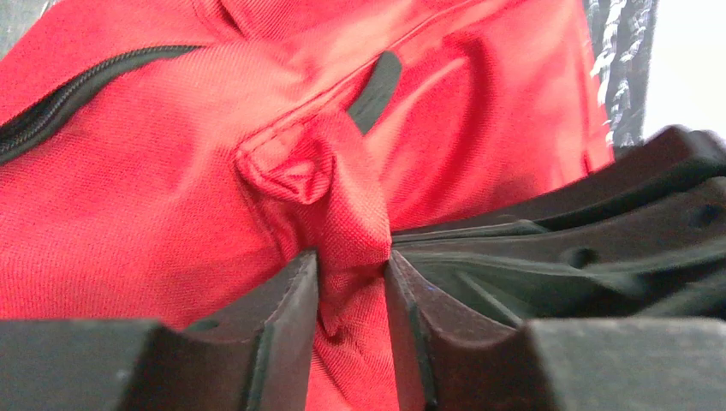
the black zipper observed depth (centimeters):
11
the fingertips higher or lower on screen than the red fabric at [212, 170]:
lower
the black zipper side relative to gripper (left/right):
left
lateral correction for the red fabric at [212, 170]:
left
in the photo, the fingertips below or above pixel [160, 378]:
above
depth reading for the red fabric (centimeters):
12
